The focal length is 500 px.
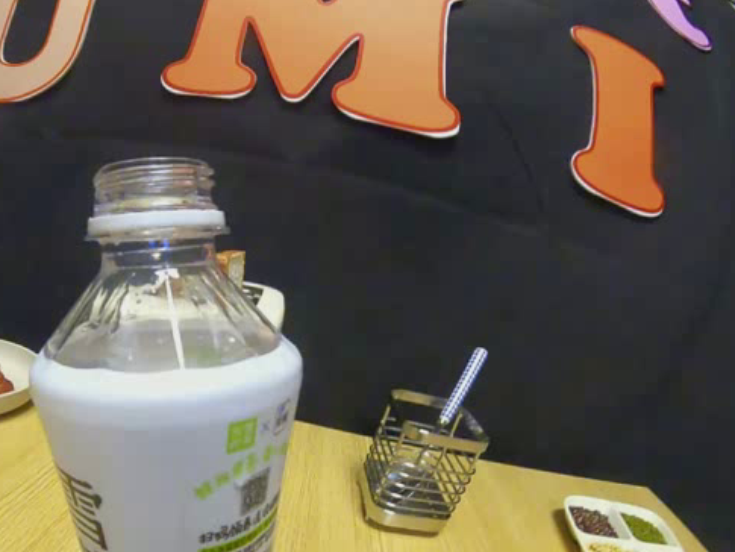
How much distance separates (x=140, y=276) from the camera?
0.086 m

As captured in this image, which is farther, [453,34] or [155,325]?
[453,34]

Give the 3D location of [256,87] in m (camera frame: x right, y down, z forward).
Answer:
(-0.094, -0.224, 0.469)

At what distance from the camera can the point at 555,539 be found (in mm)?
314

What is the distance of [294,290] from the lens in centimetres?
47.7

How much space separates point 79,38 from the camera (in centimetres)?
46.1

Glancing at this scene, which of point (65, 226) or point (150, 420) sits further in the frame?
point (65, 226)

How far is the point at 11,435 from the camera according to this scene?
24.4 centimetres

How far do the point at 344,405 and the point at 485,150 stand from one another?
1.077ft

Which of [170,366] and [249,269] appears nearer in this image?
[170,366]

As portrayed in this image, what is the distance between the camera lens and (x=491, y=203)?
485 mm

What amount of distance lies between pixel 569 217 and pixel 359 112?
9.39 inches

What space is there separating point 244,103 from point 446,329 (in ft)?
1.052

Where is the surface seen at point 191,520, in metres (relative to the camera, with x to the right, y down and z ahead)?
(-0.029, 0.051, 0.075)

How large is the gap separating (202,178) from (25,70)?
58.4 cm

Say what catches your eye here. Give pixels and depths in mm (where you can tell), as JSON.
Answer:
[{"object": "wire holder", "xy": [423, 461]}, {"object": "small divided dish", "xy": [628, 543]}, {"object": "bottle", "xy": [173, 469], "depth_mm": 72}]

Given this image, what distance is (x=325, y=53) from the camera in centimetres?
47.0

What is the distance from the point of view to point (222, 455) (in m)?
0.076
